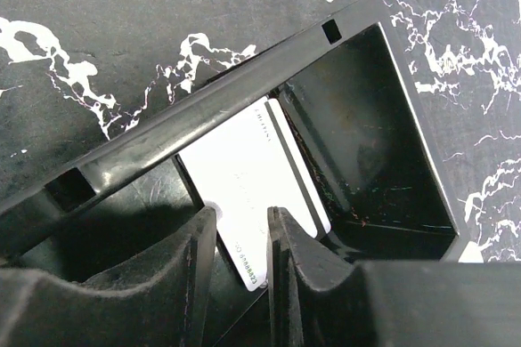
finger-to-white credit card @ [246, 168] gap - 3 centimetres
